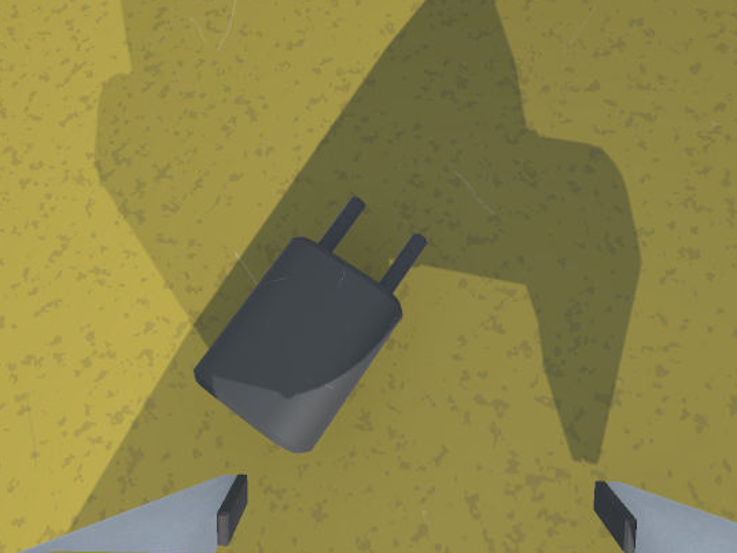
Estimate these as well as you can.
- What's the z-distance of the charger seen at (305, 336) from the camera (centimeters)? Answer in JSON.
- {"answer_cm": 12.2}
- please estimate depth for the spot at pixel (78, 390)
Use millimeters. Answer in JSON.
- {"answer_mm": 150}
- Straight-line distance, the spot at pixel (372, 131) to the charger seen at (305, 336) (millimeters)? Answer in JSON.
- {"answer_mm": 70}
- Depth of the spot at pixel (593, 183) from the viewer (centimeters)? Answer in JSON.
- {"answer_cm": 14.8}
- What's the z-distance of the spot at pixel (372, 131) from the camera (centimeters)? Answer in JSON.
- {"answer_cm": 16.2}
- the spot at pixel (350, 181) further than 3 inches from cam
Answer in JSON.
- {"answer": true}
